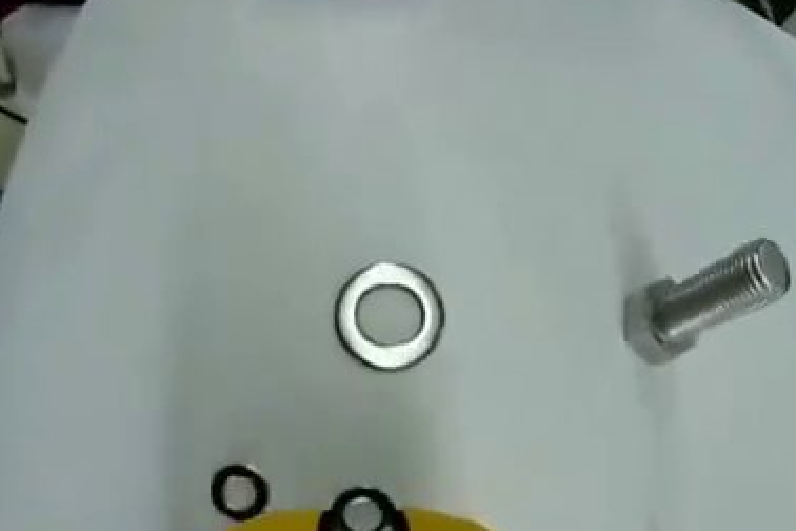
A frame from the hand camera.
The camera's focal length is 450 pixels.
### If the large bolt at (668,317) and the small washer at (386,274) were swept rightward together in the camera's view, which of the small washer at (386,274) or the large bolt at (668,317) would be at the back, liable to be bumped from behind?
1) the large bolt 2) the small washer
2) the small washer

### If the box drawn around the large bolt at (668,317) is expanded until it covers the small washer at (386,274) too, which vertical edge of the box stays where it was, the left or right one?
1) left 2) right
2) right

